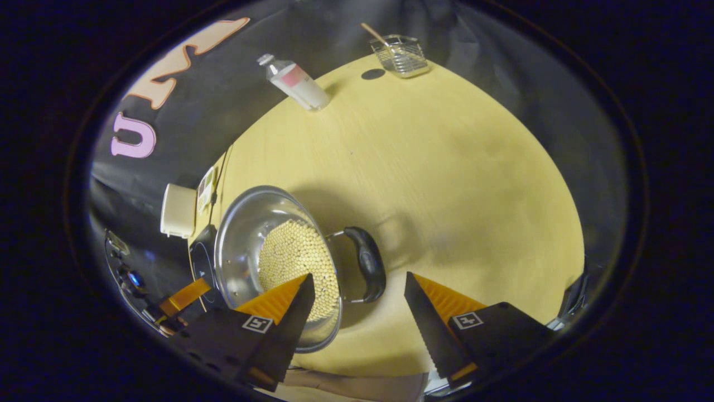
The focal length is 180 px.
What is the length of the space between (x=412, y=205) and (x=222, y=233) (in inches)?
12.68

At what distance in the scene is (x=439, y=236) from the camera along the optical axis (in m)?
0.190

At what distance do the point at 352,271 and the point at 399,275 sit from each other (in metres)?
0.061

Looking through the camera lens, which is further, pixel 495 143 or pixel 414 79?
pixel 414 79

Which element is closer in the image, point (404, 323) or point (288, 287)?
point (288, 287)

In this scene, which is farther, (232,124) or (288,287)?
(232,124)

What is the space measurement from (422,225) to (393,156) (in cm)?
11.3

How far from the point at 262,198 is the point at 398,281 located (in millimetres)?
233

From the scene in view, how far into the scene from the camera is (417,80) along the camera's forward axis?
0.805ft

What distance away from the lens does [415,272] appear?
7.51 inches

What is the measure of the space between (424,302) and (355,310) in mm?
154

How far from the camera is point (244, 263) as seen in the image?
0.279 meters

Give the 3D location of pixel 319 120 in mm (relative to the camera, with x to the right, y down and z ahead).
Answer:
(-76, -194, 316)

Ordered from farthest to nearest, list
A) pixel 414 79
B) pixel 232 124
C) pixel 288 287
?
pixel 232 124 → pixel 414 79 → pixel 288 287

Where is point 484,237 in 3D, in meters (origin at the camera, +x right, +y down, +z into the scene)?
(0.147, 0.041, 0.167)

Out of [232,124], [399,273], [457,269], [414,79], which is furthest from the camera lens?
[232,124]

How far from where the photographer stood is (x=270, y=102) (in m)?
0.402

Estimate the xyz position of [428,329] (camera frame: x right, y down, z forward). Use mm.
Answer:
(42, 83, 76)

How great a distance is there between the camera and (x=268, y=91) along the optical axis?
0.359m

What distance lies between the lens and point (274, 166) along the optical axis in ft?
1.104

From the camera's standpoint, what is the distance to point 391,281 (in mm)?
199

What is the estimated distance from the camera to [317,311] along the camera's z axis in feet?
0.722

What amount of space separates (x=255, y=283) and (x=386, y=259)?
10.35 inches
